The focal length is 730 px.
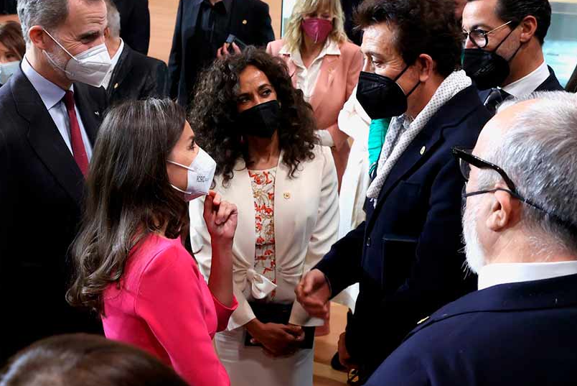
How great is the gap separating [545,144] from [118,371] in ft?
3.14

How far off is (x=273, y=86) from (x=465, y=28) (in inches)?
34.3

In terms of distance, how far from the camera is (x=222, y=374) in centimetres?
199

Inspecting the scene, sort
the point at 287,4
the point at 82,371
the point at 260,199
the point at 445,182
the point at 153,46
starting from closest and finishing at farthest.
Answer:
the point at 82,371
the point at 445,182
the point at 260,199
the point at 287,4
the point at 153,46

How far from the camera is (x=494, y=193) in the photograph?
1.46 meters

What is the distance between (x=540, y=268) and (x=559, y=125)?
0.27 meters

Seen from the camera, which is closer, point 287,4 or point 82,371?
point 82,371

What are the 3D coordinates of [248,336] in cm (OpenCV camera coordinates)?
(-15, 55, 285)

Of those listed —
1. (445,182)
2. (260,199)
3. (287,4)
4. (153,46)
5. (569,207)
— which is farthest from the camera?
(153,46)

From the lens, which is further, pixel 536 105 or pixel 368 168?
pixel 368 168

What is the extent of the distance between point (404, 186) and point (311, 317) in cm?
75

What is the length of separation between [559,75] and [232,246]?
5.42 m

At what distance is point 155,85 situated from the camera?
13.2 feet

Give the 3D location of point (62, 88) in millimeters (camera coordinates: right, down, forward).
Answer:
(-747, -344, 2390)

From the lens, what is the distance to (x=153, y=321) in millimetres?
1826

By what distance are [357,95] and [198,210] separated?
80 centimetres

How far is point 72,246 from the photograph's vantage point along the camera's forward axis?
6.83 feet

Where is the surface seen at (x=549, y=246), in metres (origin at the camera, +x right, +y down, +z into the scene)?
(0.49, 0.10, 1.39)

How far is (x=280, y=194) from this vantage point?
2.80 meters

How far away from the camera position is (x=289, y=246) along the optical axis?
2840 mm

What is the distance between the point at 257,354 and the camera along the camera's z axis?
2.85 m

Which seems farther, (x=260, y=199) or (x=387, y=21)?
(x=260, y=199)

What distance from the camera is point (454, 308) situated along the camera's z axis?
4.58ft
